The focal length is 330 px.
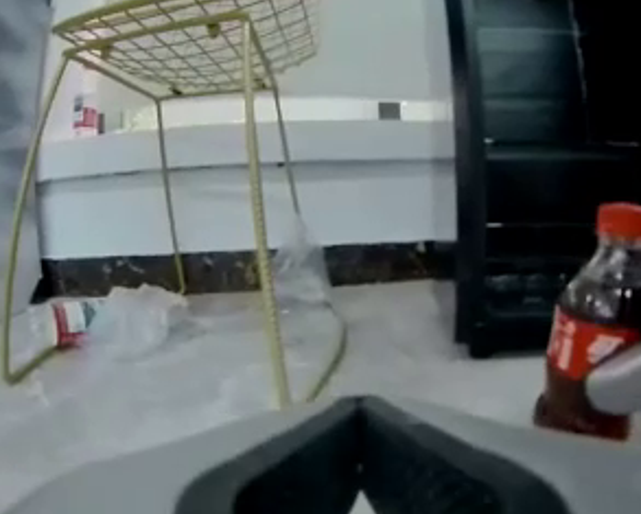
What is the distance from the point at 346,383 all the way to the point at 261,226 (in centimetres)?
19.0

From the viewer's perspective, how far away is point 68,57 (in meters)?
0.350

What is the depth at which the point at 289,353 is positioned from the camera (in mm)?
431

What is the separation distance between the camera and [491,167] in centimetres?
46.0

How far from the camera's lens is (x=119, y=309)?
16.43 inches

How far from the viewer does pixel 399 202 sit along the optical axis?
0.743m

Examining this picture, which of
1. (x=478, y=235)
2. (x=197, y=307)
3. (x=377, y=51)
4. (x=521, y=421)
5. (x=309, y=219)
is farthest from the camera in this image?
(x=377, y=51)

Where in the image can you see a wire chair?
(206, 31)

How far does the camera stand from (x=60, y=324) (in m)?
0.414

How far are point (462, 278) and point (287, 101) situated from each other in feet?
2.496

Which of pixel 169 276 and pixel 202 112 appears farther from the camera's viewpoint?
pixel 202 112

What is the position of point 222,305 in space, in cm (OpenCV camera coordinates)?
(-19.9, 9.8, 65.9)

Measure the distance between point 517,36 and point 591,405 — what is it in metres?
0.675

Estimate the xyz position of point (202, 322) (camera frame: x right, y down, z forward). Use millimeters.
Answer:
(-205, 115, 561)

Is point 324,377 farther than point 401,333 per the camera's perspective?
No

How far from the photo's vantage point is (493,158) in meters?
0.457

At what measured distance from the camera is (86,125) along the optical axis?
712mm

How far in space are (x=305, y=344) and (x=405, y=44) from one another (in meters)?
0.927
